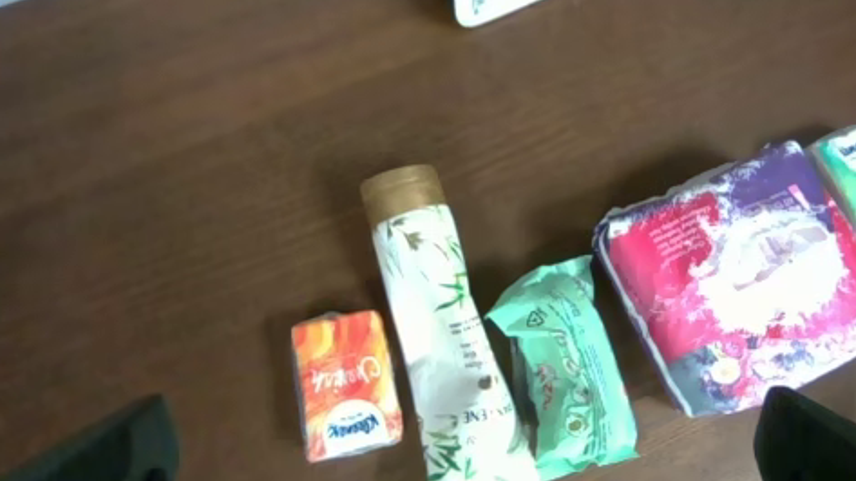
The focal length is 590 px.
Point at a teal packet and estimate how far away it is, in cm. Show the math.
Location: (543, 313)
Edge pixels: (535, 272), (586, 464)
Size in pixels = √((586 − 535)² + (464 − 272)²) = 199 px
Real size ≈ 10.7 cm
Depth = focal length × real size ÷ size in pixels = 590 × 10.7 ÷ 199 = 31.7 cm
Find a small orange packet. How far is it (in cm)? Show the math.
Location: (350, 405)
Edge pixels: (337, 315), (356, 453)
Size in pixels = √((356 − 337)² + (453 − 315)²) = 139 px
Real size ≈ 7.7 cm
Depth = focal length × real size ÷ size in pixels = 590 × 7.7 ÷ 139 = 32.7 cm
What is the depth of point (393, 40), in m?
0.416
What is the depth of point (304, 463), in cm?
34.3
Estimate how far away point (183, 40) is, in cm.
40.8
